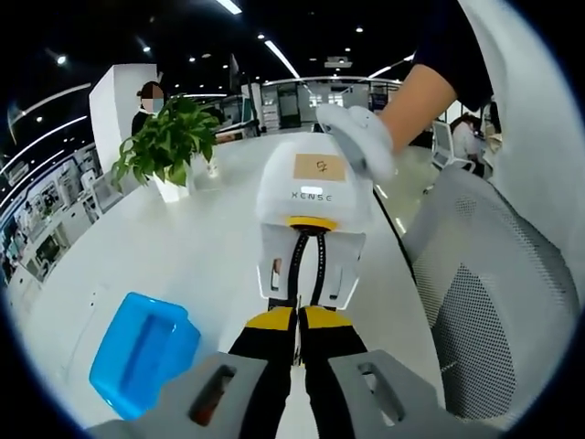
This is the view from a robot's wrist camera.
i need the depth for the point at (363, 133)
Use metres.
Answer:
About 0.089 m
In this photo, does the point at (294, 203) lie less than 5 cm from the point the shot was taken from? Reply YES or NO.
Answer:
NO
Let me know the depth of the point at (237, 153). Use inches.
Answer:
About 42.9 in
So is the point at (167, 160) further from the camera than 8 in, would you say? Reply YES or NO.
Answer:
YES
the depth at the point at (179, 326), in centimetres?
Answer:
About 15.5 cm
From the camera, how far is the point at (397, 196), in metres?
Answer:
About 2.009 m
